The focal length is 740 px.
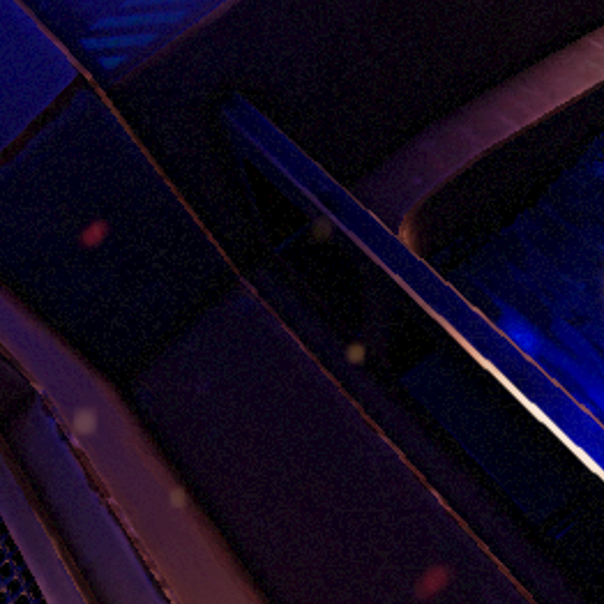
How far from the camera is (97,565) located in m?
0.92

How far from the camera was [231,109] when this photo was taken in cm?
155

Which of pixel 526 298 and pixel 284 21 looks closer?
pixel 284 21

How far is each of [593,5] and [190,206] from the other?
1.28 metres

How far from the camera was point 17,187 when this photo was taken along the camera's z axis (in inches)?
51.6

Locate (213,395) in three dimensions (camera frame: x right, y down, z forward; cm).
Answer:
(-20, 21, 159)

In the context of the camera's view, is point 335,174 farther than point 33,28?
Yes

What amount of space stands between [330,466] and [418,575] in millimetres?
264

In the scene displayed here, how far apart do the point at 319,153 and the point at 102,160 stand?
1.95 feet

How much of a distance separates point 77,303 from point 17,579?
64 cm

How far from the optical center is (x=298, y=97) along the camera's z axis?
1692mm

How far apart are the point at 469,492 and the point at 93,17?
1232 millimetres

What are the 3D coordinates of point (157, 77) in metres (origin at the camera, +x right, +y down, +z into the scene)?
(-0.29, -0.43, 1.48)

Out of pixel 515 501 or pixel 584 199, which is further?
pixel 584 199

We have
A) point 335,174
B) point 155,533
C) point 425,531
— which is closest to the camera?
point 155,533

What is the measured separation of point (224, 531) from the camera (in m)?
1.46

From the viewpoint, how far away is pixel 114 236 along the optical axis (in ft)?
4.80

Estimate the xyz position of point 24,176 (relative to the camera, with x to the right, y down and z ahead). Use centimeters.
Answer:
(-50, -22, 131)

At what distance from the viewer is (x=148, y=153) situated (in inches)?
55.9

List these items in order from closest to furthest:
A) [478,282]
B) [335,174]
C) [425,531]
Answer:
[425,531] < [335,174] < [478,282]

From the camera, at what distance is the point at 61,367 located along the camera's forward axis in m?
1.28

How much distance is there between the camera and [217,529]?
57.5 inches

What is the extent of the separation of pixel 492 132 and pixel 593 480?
3.49ft
